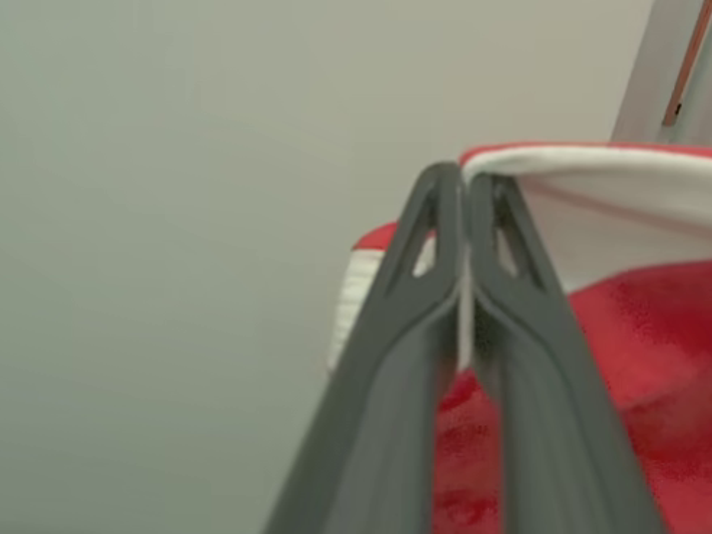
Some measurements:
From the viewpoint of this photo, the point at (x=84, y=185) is 19.1 in away.
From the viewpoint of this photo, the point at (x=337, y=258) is 19.2 in away.
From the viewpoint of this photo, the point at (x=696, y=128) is 16.3 in away.
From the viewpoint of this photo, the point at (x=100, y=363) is 21.9 in away.
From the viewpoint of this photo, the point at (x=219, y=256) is 19.7 in away.
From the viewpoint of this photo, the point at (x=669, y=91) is 15.9 in away.
